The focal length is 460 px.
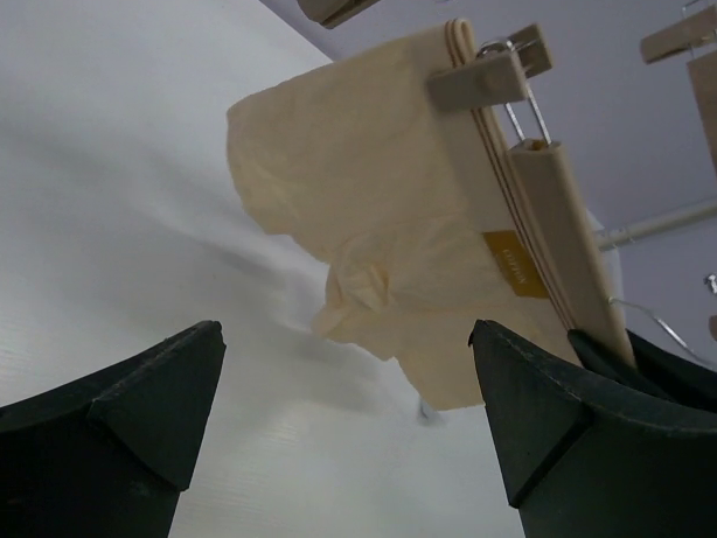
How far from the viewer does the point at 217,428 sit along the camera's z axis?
403mm

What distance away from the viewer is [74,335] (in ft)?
1.148

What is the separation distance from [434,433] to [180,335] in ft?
1.690

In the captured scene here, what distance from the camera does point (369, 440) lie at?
0.511m

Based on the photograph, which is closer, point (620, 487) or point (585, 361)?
point (620, 487)

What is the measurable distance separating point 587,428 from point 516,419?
37mm

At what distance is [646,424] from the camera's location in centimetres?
6.3

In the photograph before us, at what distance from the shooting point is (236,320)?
1.446 ft

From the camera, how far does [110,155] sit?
0.399 metres

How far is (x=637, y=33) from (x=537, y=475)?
0.606 meters

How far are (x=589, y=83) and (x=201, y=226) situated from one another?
52.7cm

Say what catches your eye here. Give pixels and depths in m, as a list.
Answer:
- underwear (375, 224): 0.303 m
- bar (561, 249): 0.231 m

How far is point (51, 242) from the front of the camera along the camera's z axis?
355 mm

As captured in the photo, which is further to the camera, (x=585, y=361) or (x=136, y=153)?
(x=136, y=153)

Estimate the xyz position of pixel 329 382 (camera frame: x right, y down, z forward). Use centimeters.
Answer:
(-3.1, 12.3, 49.4)

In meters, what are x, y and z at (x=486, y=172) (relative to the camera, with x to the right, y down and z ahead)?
(0.065, -0.049, 0.232)

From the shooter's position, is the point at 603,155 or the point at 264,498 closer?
the point at 264,498

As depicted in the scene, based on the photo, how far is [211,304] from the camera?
16.88 inches
